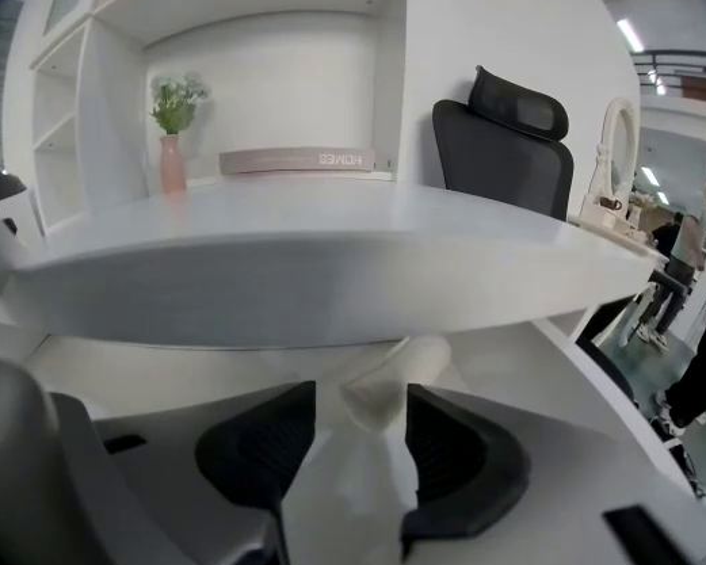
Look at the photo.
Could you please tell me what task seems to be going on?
Possibly reaching for a pale object beneath the desktop.
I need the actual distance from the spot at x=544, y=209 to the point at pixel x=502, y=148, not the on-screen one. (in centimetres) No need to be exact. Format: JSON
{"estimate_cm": 24}
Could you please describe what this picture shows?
A gripper with two black fingers is in front of a white desk and shelving unit, with a vase of flowers, a dark mesh chair, an oval mirror and some people in the surroundings.
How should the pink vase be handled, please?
Please grip it gently around its body and keep it upright so that the flowers don't fall out.
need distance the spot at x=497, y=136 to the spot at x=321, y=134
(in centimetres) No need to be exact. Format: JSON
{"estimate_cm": 50}
